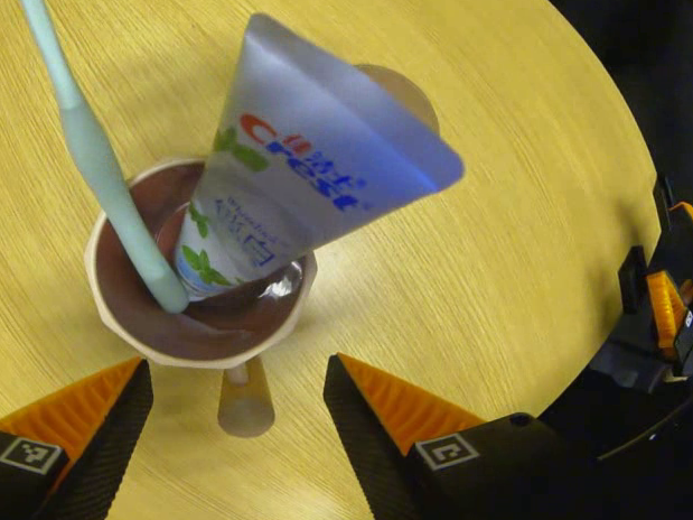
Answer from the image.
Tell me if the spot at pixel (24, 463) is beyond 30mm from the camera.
yes
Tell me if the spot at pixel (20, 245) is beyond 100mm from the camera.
yes
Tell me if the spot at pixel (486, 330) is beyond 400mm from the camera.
no
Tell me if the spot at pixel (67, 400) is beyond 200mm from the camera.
no
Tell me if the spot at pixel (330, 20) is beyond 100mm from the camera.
yes
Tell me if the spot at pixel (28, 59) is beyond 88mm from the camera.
yes
